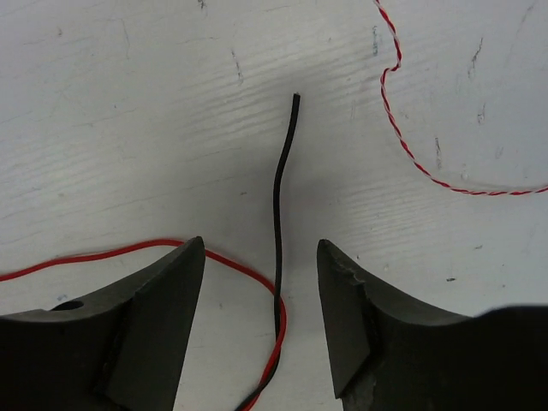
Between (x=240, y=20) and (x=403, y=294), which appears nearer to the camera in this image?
(x=403, y=294)

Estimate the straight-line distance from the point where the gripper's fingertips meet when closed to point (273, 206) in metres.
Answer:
0.029

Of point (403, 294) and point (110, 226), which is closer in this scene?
point (403, 294)

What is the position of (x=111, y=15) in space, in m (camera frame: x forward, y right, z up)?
(0.151, -0.074, 0.088)

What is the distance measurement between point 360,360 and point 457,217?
0.117 meters

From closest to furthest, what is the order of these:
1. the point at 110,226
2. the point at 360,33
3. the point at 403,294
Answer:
the point at 403,294 → the point at 360,33 → the point at 110,226

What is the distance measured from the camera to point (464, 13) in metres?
0.142

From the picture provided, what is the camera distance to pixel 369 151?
16.1cm

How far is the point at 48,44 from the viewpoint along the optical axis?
6.14 inches

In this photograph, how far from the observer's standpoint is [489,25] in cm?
14.2

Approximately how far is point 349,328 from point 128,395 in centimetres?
5.8

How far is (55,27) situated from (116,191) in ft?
0.262

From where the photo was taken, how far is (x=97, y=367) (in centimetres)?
6.0

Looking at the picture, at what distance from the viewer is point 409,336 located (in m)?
0.055

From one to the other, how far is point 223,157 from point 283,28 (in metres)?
0.064

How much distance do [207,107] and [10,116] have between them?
0.332ft

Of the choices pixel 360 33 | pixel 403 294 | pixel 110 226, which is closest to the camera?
pixel 403 294

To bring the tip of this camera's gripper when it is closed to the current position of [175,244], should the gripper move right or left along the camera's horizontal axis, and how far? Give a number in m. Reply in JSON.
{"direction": "left", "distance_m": 0.047}

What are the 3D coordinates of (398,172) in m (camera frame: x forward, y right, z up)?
(0.163, 0.061, 0.019)

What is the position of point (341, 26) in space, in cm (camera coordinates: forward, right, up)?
(14.6, 2.9, 8.1)

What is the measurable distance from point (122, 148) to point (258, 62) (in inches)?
3.13

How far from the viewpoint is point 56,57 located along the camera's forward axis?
0.157 m

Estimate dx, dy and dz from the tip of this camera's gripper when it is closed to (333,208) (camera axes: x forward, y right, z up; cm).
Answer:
(2.1, 3.6, 1.8)

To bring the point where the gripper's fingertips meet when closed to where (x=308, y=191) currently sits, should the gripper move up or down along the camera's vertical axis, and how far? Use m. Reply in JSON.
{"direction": "up", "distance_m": 0.026}

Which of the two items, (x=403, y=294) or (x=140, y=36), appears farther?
(x=140, y=36)

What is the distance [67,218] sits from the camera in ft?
0.596

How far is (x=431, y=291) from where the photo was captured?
180 mm
